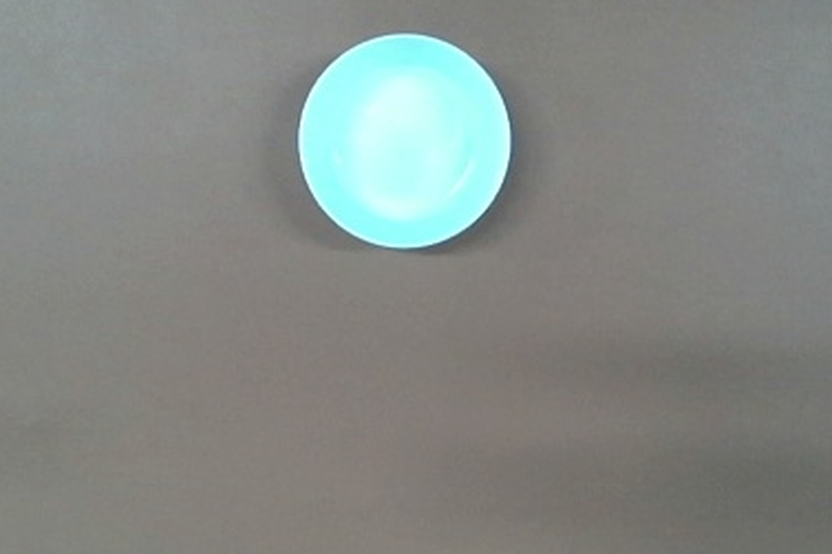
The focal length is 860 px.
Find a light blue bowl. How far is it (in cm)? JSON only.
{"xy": [407, 133], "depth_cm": 52.3}
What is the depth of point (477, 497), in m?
0.567
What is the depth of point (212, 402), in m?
0.561
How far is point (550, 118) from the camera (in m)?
0.526
